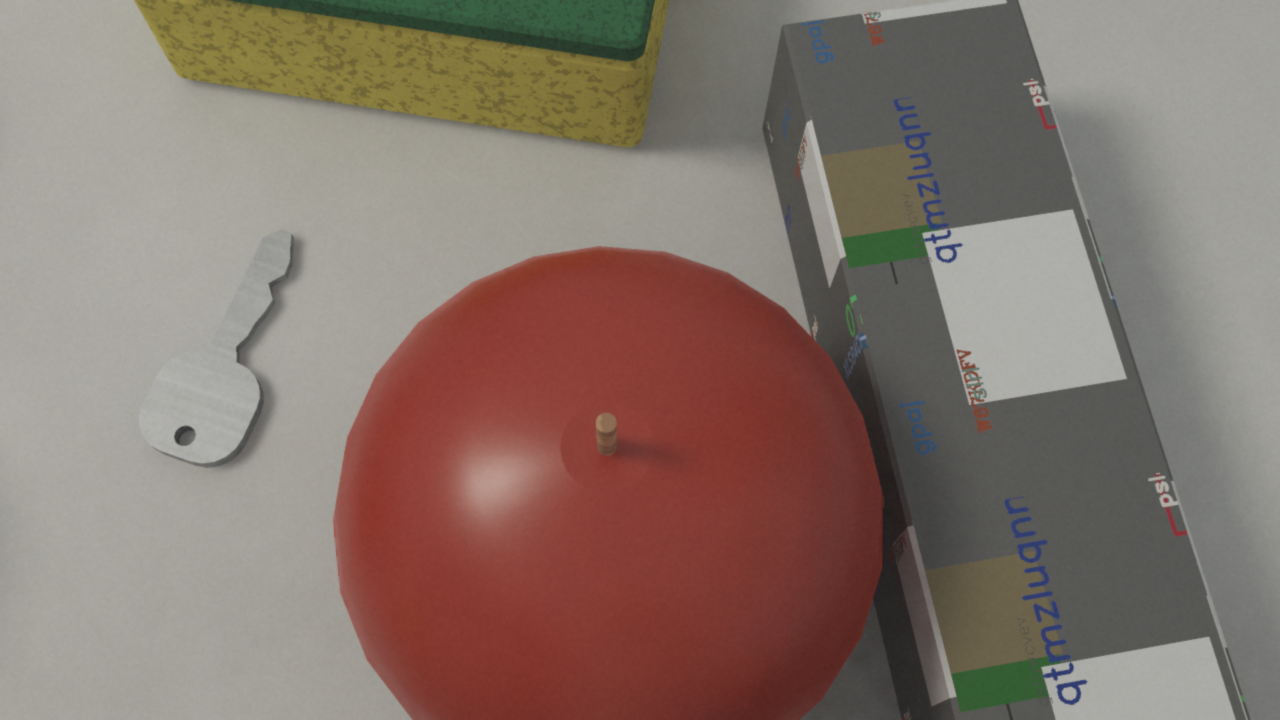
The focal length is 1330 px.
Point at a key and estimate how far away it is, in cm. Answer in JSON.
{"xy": [217, 373], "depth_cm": 25.1}
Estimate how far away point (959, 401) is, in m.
0.21
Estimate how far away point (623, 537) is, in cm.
16.8
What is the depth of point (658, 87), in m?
0.28
